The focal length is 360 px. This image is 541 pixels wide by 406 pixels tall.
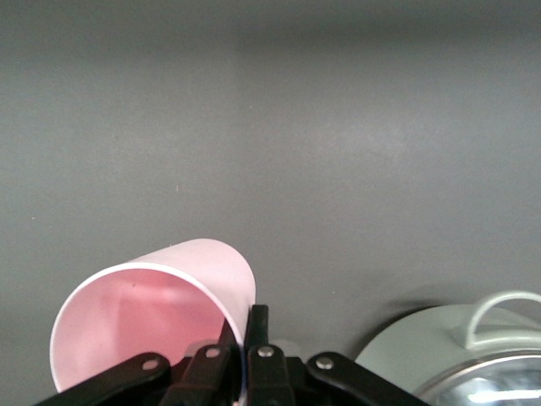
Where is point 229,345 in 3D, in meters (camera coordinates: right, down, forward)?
(-0.015, 0.051, 0.127)

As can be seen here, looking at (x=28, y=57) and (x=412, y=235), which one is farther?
(x=28, y=57)

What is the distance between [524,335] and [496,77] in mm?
259

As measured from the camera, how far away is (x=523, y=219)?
0.36m

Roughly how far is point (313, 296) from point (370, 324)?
0.07 m

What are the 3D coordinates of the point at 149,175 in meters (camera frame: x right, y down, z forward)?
(-0.134, -0.030, 0.390)

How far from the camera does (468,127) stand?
0.37 m

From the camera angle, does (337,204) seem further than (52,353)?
Yes

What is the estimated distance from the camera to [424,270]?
14.55 inches

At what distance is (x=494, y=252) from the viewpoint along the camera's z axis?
1.201ft

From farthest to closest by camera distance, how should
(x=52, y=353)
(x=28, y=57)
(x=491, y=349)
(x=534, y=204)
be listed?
(x=28, y=57)
(x=534, y=204)
(x=491, y=349)
(x=52, y=353)

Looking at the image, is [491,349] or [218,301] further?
[491,349]

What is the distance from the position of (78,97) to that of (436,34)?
0.40 meters

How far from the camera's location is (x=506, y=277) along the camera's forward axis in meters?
0.36

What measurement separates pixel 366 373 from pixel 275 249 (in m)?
0.27

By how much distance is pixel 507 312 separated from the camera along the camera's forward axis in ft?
1.00

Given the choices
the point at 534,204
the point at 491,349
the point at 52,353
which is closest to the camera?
the point at 52,353

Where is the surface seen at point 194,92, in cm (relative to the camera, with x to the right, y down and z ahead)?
(-8.3, -12.1, 39.0)

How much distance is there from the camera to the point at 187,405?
0.09m

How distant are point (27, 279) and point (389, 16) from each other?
0.49 meters

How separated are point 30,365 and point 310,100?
0.43m

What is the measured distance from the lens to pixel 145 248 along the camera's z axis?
1.274ft

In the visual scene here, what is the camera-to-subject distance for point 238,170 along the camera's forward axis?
0.38 meters
